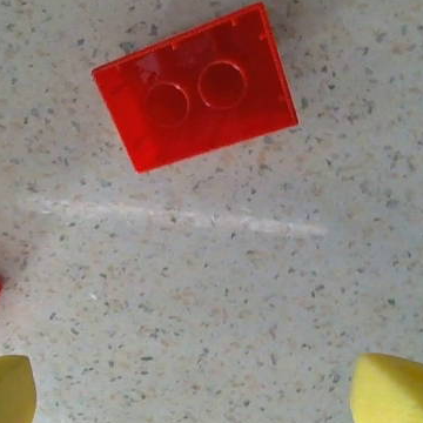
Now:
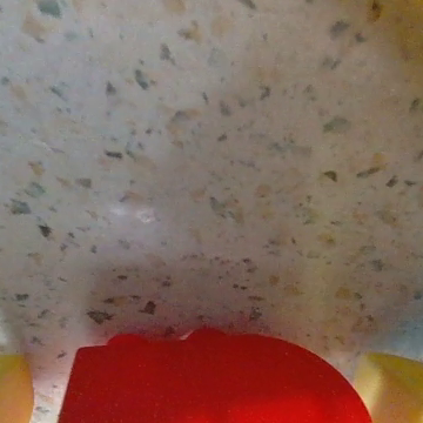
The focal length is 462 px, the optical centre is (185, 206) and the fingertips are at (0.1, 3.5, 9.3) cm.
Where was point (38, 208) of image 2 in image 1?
out of view
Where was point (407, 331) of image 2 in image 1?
[326, 6]
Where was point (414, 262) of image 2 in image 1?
out of view
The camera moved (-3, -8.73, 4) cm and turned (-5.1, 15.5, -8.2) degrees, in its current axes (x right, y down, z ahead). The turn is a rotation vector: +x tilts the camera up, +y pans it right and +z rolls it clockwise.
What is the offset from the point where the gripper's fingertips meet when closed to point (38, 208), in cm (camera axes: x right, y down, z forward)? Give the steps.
In image 1: out of view, so can't triangulate
Estimated depth ~ 7.5 cm
Right of the camera = (x - centre x) * depth / focal length = (38 - 185) * 7.5 / 462 = -2.4 cm
Down from the camera = (y - centre y) * depth / focal length = (208 - 206) * 7.5 / 462 = 0.0 cm
Offset = (right, down, depth) - fingertips = (-2.4, 0.0, 7.5) - (0.1, 3.5, 9.3) = (-2.5, -3.5, -1.8) cm
Is that point where the fingertips would close? no
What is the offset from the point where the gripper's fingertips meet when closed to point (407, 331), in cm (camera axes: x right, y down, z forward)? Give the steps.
In image 1: (326, 6)
Lens distortion: small
Without the rotation = (326, 6) rotated by (5.1, -15.5, 8.2) degrees = (229, -19)
Shift in y = -19 - 331 = -350 px
Pixels from centre = -19 - 206 = -225 px
Depth = (focal length * move down - pixels from centre * move ahead) / shift = (462 * (-8.73) - (-225) * 4) / (-350) = (-4033.26 - (-900)) / (-350) = -3133.26 / (-350) = 9.0 cm
Right of the camera = (x - centre x) * depth / focal length = (407 - 185) * 9.0 / 462 = 4.3 cm
Down from the camera = (y - centre y) * depth / focal length = (331 - 206) * 9.0 / 462 = 2.4 cm
Offset = (right, down, depth) - fingertips = (4.3, 2.4, 9.0) - (0.1, 3.5, 9.3) = (4.2, -1.1, -0.3) cm
Is that point where the fingertips would close? maybe
